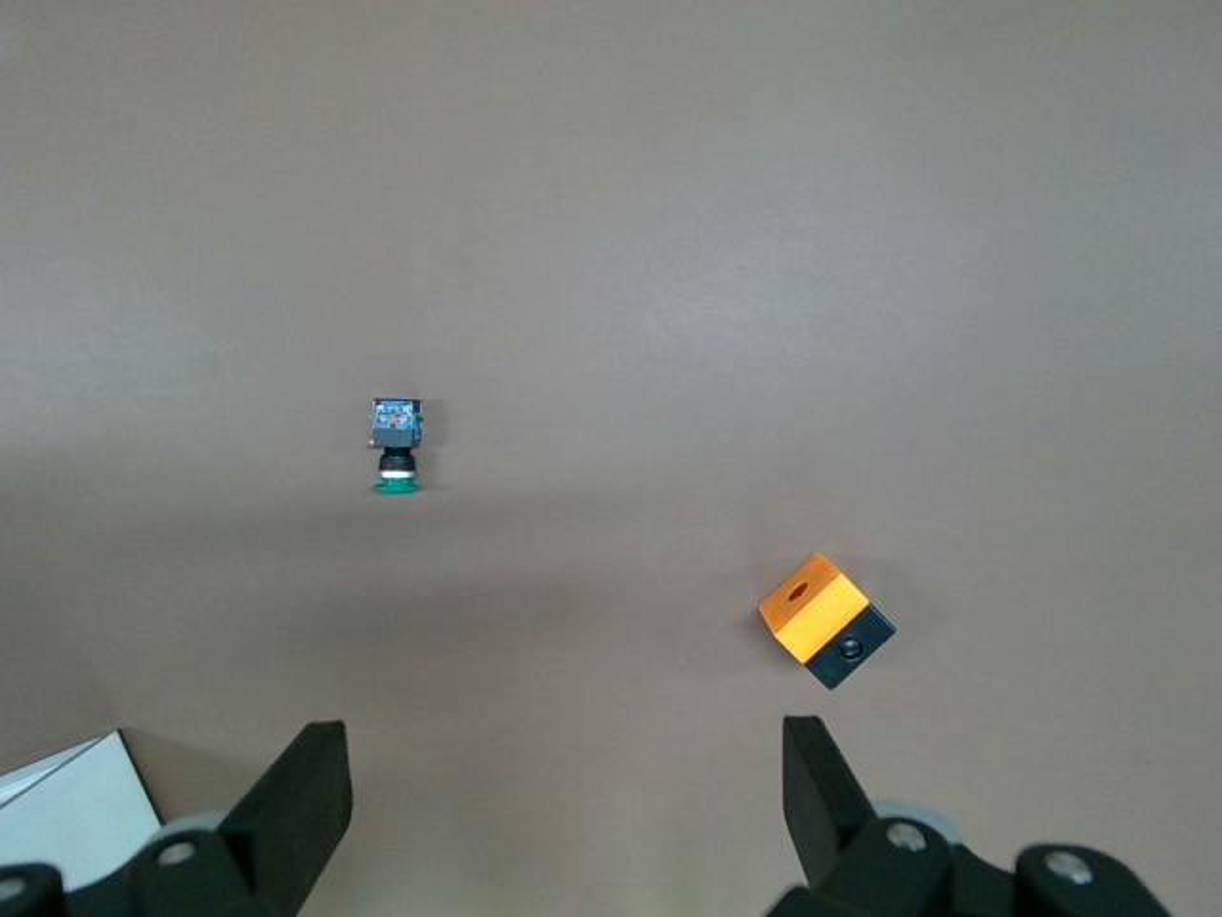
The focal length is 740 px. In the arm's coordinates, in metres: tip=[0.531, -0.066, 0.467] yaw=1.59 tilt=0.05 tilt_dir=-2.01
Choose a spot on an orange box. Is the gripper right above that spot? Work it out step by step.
Orange box: at (825, 618)
Where the gripper would land: (620, 478)
Error right in the image ≈ 0.157 m
Error up in the image ≈ -0.101 m
Image right, in the arm's axes = (cos(yaw), sin(yaw)) = (cos(1.59), sin(1.59)) = (-0.019, 1.000)
Image up, in the arm's axes = (-sin(yaw), cos(yaw)) = (-1.000, -0.019)
Move = error right · image right + error up · image up = 0.157 · (-0.019, 1.000) + (-0.101) · (-1.000, -0.019) = (0.098, 0.159) m
New position = tip + move = (0.531, -0.066) + (0.098, 0.159) = (0.629, 0.093) m
Distance to move = √(0.098² + 0.159²) = 0.187 m
Lined up (within 0.02 m)? 0.187 ≥ 0.02, so no
